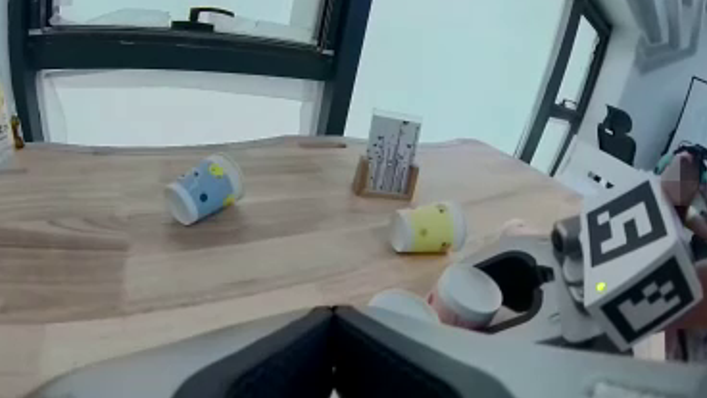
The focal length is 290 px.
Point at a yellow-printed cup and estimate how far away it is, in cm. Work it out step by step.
Position in the image: (433, 229)
Endpoints: (428, 204), (428, 252)
Size in the image = 252 − 204 = 48 px
True size ≈ 6.1 cm
Depth = focal length × true size ÷ size in the image = 290 × 6.1 ÷ 48 = 36.9 cm
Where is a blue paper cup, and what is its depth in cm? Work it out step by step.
Position in the image: (206, 187)
Endpoints: (170, 207), (239, 169)
Size in the image = √((239 − 170)² + (207 − 169)²) = 79 px
True size ≈ 9.6 cm
Depth = focal length × true size ÷ size in the image = 290 × 9.6 ÷ 79 = 35.2 cm
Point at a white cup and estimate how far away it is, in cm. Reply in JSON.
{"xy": [465, 297], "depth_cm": 20.8}
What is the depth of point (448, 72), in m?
1.200
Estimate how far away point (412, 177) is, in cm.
48.8
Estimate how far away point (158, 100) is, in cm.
76.5
